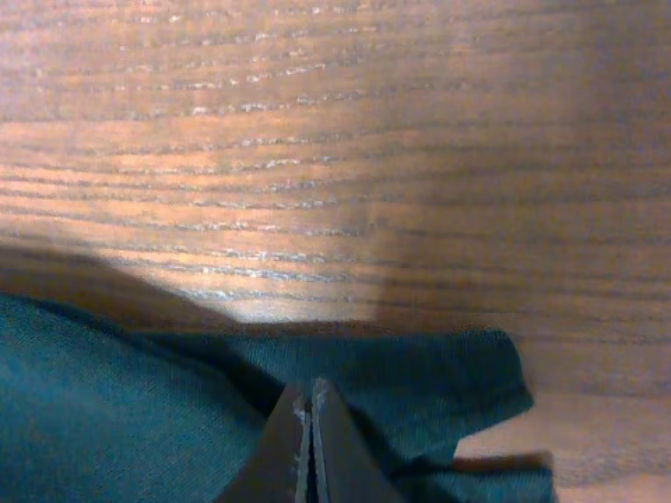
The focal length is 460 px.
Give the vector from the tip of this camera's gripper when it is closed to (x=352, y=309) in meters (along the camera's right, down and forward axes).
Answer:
(0.011, -0.017, 0.039)

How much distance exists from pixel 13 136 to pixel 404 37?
135mm

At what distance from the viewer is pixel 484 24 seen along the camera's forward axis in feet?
0.432

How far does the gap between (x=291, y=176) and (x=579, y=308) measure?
0.291 ft

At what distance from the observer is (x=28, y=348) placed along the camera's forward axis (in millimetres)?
138

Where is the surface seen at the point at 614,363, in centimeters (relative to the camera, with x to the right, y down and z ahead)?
(7.4, 3.0, 12.5)

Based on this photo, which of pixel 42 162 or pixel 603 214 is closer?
pixel 603 214

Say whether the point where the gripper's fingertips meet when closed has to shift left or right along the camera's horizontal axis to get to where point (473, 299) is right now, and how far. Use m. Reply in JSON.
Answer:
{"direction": "right", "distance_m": 0.044}

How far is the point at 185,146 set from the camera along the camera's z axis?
142 mm

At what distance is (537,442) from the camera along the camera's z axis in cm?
12.7

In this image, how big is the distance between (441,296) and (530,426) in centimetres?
4.2

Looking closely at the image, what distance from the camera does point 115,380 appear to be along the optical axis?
5.31 inches

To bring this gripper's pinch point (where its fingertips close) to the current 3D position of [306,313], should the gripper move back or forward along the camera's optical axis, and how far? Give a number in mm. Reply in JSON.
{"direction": "forward", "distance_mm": 41}

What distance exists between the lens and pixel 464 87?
0.433 ft

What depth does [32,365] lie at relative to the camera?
0.138 metres

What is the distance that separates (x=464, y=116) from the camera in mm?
132

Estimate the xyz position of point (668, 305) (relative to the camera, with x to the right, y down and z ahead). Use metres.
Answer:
(0.088, 0.014, 0.124)

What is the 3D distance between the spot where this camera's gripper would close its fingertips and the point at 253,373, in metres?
0.045

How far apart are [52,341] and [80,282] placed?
20 millimetres

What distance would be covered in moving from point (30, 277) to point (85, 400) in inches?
1.84

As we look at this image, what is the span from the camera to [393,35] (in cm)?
13.5

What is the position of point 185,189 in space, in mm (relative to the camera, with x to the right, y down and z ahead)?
(-48, -20, 142)

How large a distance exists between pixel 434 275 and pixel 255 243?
5.4 centimetres
